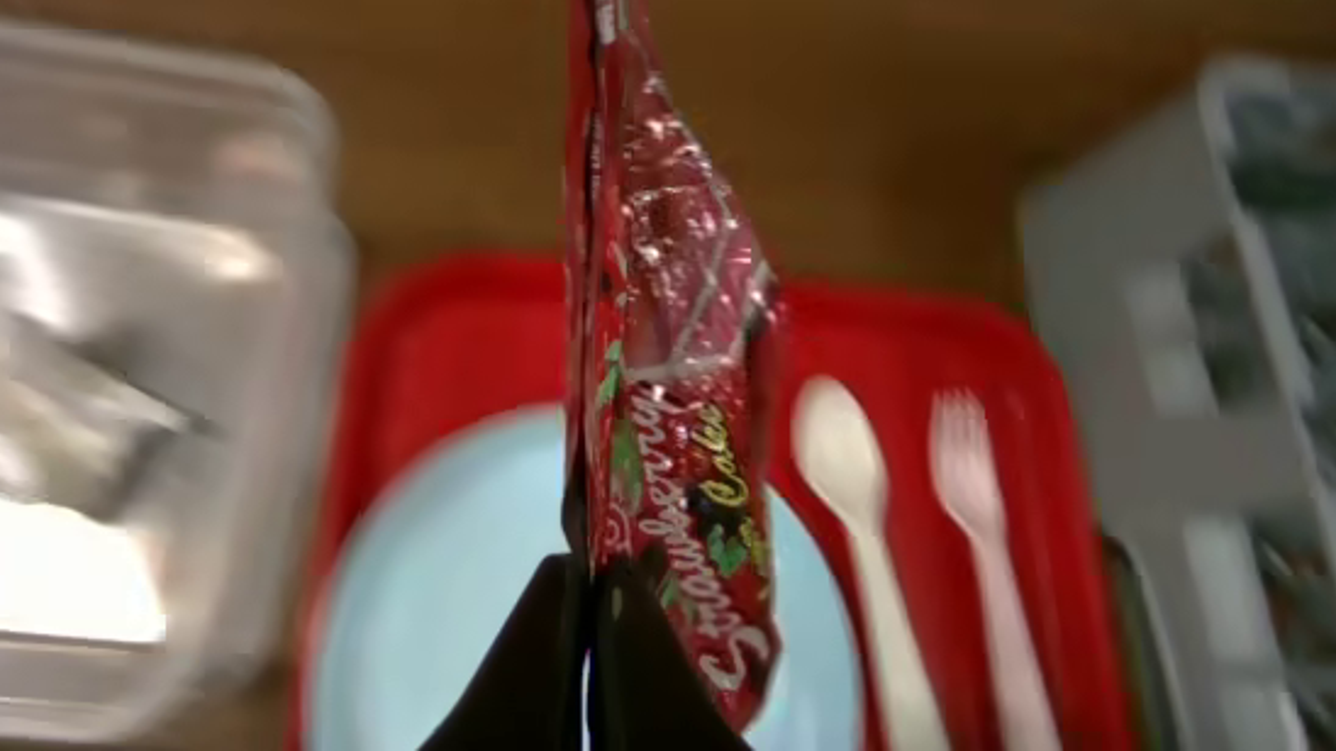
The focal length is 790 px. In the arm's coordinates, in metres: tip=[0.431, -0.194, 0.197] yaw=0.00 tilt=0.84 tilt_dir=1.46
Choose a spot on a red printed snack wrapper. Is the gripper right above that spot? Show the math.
Red printed snack wrapper: at (669, 337)
Where the gripper would land: (519, 615)
Error right in the picture: about 0.013 m
Error up in the picture: about 0.038 m
Picture right, in the arm's axes = (cos(yaw), sin(yaw)) = (cos(0.00), sin(0.00)) = (1.000, 0.000)
Picture up, in the arm's axes = (-sin(yaw), cos(yaw)) = (0.000, 1.000)
Move = error right * picture right + error up * picture up = 0.013 * (1.000, 0.000) + 0.038 * (0.000, 1.000) = (0.013, 0.038) m
Target = tip + move = (0.431, -0.194) + (0.013, 0.038) = (0.444, -0.156) m
Length of the move = sqrt(0.013^2 + 0.038^2) = 0.040 m
Lined up (within 0.02 m)? 0.040 >= 0.02, so no
